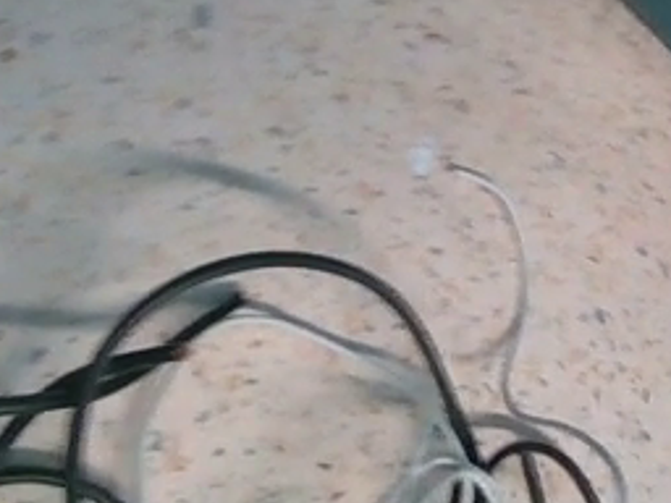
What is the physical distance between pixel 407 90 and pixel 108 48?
7.3 centimetres

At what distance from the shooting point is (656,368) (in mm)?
292

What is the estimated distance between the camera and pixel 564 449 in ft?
0.89

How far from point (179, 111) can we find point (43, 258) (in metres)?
0.04

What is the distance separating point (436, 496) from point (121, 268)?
0.09 metres

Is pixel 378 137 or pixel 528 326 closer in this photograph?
pixel 378 137

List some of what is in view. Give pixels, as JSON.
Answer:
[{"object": "black cable", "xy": [284, 263]}, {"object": "pale cable", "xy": [439, 485]}]

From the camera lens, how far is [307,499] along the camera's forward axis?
0.762 ft

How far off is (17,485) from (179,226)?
0.190 feet

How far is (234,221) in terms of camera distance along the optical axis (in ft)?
0.74

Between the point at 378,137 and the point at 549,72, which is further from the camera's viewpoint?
the point at 549,72

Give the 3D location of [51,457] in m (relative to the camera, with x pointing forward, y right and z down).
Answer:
(0.205, -0.052, 0.038)

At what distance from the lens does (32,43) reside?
0.679ft

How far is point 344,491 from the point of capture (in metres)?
0.24

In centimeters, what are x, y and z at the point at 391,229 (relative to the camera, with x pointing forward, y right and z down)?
(24.7, 1.4, -0.6)

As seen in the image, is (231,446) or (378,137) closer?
(231,446)

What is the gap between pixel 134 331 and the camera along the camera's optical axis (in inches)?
8.45

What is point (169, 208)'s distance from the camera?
0.720ft
